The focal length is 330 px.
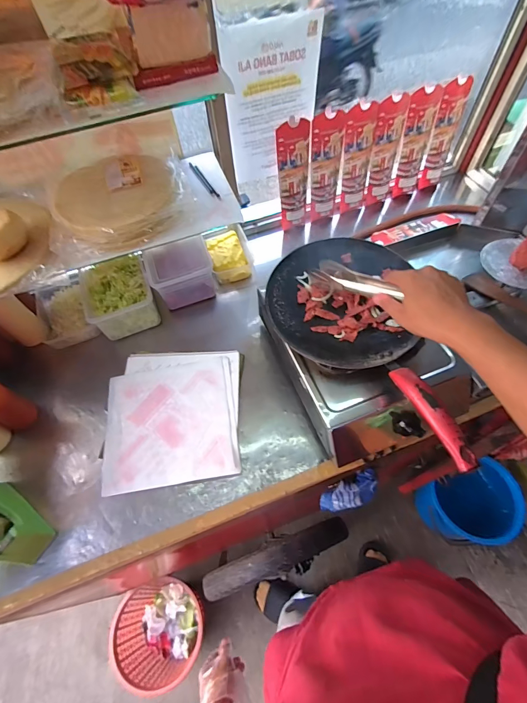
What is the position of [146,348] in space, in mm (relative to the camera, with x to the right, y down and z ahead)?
(-299, -8, 845)

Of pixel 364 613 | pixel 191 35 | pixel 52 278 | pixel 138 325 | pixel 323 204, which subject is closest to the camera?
pixel 364 613

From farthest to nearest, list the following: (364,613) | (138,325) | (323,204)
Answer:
1. (323,204)
2. (138,325)
3. (364,613)

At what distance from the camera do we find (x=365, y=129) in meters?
0.816

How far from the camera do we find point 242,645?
1231 millimetres

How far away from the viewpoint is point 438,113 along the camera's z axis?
852 millimetres

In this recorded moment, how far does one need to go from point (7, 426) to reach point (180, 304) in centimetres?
43.7

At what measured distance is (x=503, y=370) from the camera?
1.267 feet

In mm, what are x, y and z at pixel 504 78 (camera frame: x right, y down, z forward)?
(615, -695, 845)

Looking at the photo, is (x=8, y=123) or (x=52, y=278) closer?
(x=8, y=123)

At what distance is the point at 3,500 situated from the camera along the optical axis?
1.881ft

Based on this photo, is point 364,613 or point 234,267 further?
point 234,267

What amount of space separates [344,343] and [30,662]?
1749mm

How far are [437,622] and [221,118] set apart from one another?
867 mm

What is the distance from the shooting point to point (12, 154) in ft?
2.049

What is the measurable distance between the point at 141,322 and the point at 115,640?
3.544ft

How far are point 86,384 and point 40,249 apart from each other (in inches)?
11.93

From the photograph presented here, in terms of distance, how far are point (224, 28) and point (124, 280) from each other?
1.689ft

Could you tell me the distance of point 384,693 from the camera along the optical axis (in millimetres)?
254

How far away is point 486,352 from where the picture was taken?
0.394 metres

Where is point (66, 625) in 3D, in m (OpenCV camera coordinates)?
(-0.787, 1.097, 1.326)

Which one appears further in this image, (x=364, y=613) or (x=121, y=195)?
(x=121, y=195)

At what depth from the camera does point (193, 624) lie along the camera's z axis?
3.977 ft
